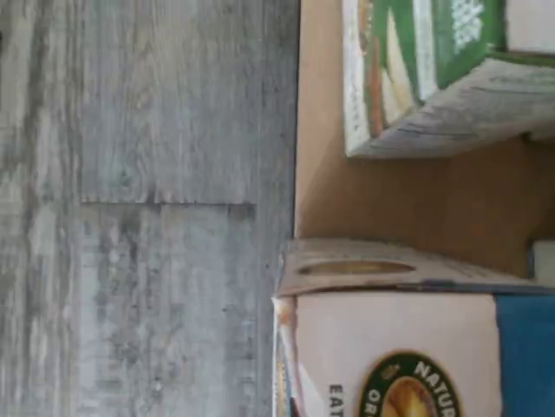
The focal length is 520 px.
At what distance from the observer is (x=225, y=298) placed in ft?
1.308

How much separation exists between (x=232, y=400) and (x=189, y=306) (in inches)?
3.10

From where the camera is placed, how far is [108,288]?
0.397 meters

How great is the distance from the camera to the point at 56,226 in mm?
397

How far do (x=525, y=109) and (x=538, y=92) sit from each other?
21mm

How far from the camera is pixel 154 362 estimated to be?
39.7 cm

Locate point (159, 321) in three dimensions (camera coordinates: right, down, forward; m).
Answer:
(-0.095, 0.078, 0.397)

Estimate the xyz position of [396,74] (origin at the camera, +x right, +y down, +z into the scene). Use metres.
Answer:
(0.040, -0.052, 0.190)

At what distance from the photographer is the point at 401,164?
31.8 centimetres

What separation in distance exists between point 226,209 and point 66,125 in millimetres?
137

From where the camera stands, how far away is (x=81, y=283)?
1.301 feet

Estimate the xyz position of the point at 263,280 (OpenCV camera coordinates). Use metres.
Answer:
(-0.017, 0.047, 0.399)

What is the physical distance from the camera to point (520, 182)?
32.0 cm

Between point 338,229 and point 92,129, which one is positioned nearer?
point 338,229

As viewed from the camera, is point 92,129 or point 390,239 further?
point 92,129

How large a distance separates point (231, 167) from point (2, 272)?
0.624 feet

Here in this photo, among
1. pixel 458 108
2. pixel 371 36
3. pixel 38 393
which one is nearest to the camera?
pixel 458 108

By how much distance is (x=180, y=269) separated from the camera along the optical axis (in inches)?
15.67

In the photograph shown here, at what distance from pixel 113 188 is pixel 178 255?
2.78 inches

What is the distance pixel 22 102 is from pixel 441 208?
31.7 centimetres

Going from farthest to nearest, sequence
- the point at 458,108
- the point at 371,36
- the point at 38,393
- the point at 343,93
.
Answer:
the point at 38,393
the point at 343,93
the point at 371,36
the point at 458,108

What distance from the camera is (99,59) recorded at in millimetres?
400

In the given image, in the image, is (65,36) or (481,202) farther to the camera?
(65,36)
